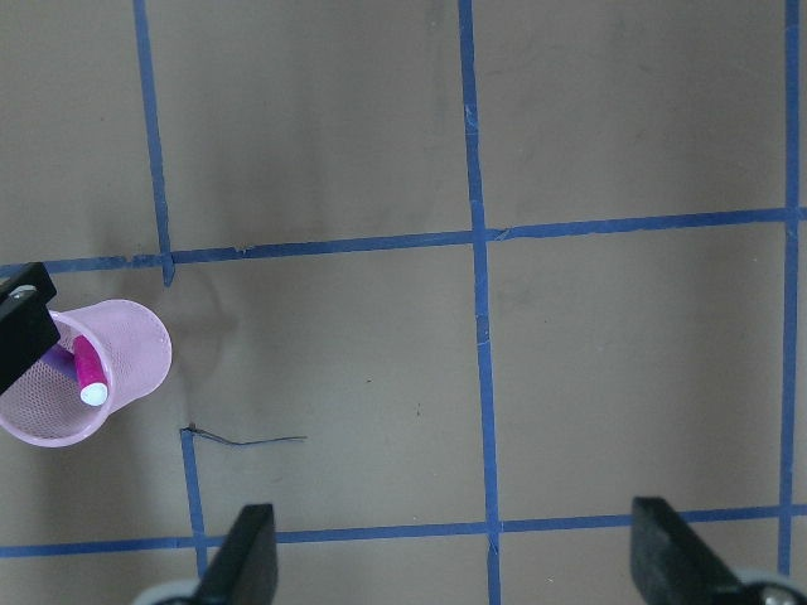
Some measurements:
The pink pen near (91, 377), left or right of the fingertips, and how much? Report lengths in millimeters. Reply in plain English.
Lining my fingers up with the pink pen near (91, 377) takes a sideways move of 213 millimeters left.
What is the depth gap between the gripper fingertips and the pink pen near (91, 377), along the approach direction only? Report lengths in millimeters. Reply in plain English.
Measured along the approach axis, the fingertips are short of the pink pen near (91, 377) by 212 millimeters.
